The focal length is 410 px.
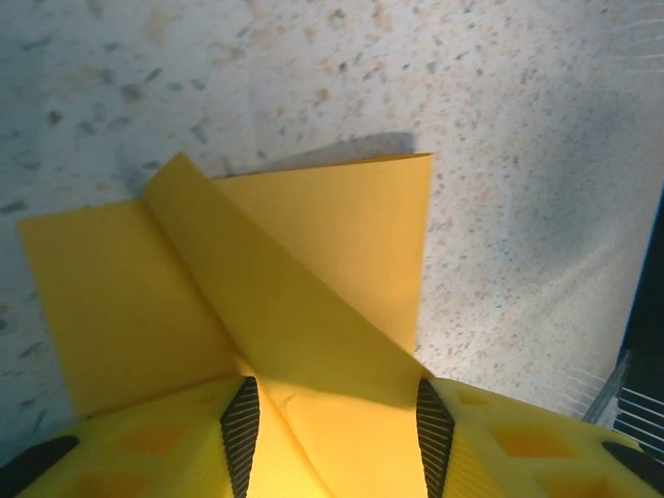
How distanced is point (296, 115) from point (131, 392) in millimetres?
65

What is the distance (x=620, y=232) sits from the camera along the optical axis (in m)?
0.342

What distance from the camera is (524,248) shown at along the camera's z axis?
19.7cm

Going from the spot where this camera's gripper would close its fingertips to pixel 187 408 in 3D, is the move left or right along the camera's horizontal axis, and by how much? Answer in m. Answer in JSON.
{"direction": "left", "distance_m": 0.028}

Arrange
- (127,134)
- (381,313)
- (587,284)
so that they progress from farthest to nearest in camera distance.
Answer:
(587,284)
(381,313)
(127,134)

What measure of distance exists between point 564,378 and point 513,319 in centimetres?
16.8

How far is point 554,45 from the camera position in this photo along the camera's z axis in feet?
0.546

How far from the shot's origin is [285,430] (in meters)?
0.107

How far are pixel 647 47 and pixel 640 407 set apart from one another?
53.2 centimetres

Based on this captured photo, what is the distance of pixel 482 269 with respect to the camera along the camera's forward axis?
0.556 ft

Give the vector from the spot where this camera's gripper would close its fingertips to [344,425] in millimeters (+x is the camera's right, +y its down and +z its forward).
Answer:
(3, 18, 25)

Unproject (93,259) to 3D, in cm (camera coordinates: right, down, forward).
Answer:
(-3.9, 0.2, 6.6)

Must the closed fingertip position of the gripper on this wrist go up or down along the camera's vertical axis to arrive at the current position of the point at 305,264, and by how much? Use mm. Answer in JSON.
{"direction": "up", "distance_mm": 31}

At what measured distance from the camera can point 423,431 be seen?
8.7 cm

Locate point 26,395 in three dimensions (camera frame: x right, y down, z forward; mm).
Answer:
(-49, 24, 64)

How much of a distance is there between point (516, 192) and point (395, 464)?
12.0 cm

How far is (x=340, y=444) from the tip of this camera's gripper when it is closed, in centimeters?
3.7

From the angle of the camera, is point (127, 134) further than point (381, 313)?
No

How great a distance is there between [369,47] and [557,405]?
13.61 inches

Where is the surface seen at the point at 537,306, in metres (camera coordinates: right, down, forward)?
(0.120, 0.034, 0.233)

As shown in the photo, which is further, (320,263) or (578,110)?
(578,110)

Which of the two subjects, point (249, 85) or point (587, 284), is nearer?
point (249, 85)

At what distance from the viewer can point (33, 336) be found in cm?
6.3

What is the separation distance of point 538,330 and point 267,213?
22.0 cm

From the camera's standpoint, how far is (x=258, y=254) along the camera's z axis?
0.271 ft

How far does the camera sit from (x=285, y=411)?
104 millimetres

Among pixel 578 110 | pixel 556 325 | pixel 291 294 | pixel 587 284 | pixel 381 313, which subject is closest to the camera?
pixel 291 294
